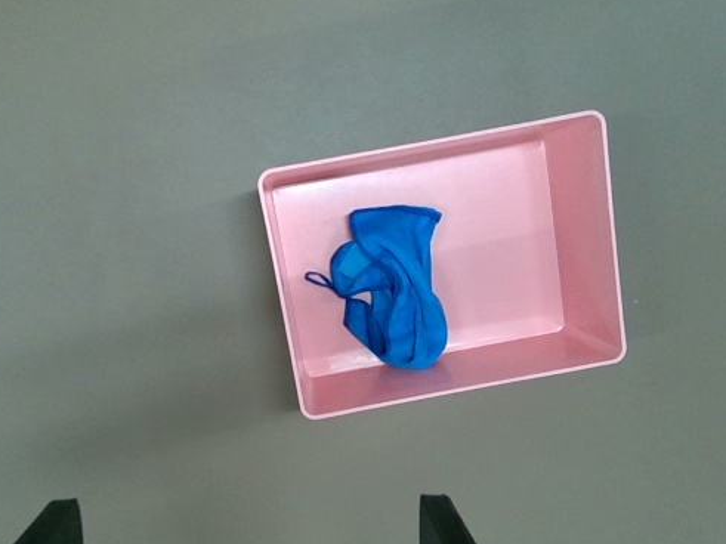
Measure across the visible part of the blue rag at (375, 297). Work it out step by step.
True span ≈ 15.9 cm
Edge pixels: (371, 208), (379, 357)
Apparent span = √((379 - 371)² + (357 - 208)²) = 149 px
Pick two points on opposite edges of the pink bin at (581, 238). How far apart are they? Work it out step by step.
True span ≈ 33.4 cm
Edge pixels: (280, 296), (614, 236)
Apparent span = √((614 - 280)² + (296 - 236)²) = 339 px
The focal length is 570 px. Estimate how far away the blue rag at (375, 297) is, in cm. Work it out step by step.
Depth = focal length × true span / apparent span = 570 × 15.9 / 149 = 60.8 cm
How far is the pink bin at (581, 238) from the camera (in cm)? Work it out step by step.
Depth = focal length × true span / apparent span = 570 × 33.4 / 339 = 56.2 cm
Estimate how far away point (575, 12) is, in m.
0.591
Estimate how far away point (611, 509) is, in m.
0.686
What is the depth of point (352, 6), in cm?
58.7
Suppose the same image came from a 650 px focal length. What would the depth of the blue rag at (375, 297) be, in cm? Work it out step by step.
Depth = focal length × true span / apparent span = 650 × 15.9 / 149 = 69.4 cm
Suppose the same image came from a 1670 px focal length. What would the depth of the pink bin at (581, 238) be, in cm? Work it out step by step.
Depth = focal length × true span / apparent span = 1670 × 33.4 / 339 = 164.5 cm
